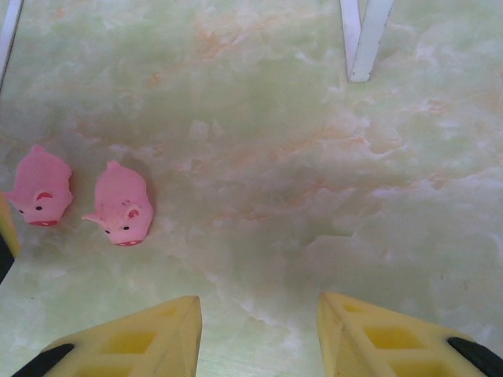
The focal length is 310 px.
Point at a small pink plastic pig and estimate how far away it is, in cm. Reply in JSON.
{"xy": [122, 208], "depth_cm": 17.2}
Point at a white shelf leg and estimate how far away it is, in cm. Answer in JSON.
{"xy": [362, 38], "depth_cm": 16.2}
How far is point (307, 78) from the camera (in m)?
0.208
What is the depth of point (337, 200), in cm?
18.1
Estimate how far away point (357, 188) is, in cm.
18.2
